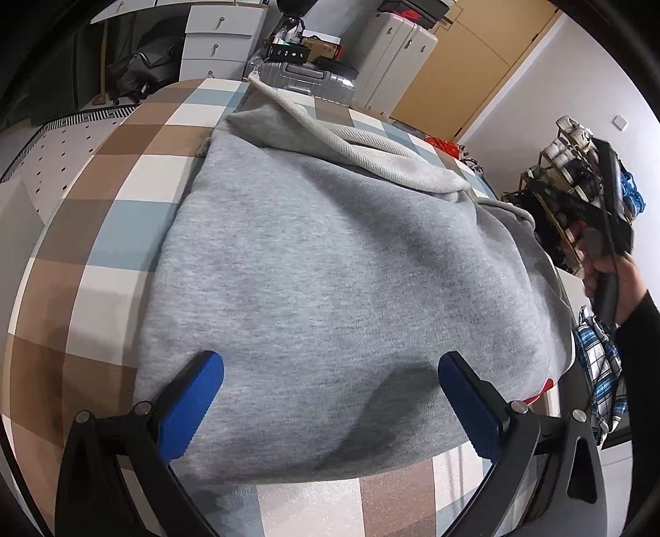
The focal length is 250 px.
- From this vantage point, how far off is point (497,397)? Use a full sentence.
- The depth of point (497,397) is 0.070 m.
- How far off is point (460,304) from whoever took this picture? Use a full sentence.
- Point (460,304) has a depth from the camera of 0.129 m.
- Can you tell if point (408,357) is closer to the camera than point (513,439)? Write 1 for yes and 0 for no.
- 0
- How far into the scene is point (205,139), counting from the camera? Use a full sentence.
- Point (205,139) appears at a camera distance of 0.191 m.
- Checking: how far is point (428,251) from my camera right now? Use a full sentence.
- In this image, the depth of point (428,251) is roughly 0.138 m.
